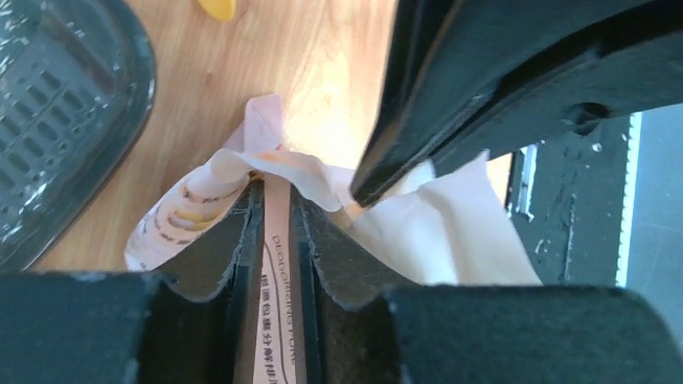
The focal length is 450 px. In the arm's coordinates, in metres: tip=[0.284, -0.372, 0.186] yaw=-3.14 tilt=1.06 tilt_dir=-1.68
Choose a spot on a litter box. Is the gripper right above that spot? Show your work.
Litter box: pixel (131, 81)
Going straight down, the gripper lands at: (225, 198)
Offset right in the image ≈ -0.059 m
Offset up in the image ≈ 0.059 m
Image right, in the arm's axes = (cos(yaw), sin(yaw)) = (cos(-3.14), sin(-3.14)) = (-1.000, -0.002)
Image up, in the arm's axes = (-sin(yaw), cos(yaw)) = (0.002, -1.000)
Move = offset right · image right + offset up · image up = -0.059 · (-1.000, -0.002) + 0.059 · (0.002, -1.000) = (0.059, -0.059) m
Goal = tip + move = (0.284, -0.372) + (0.059, -0.059) = (0.343, -0.431) m
Length of the move = √(0.059² + (-0.059)²) = 0.083 m
Lined up (within 0.02 m)? 0.083 ≥ 0.02, so no
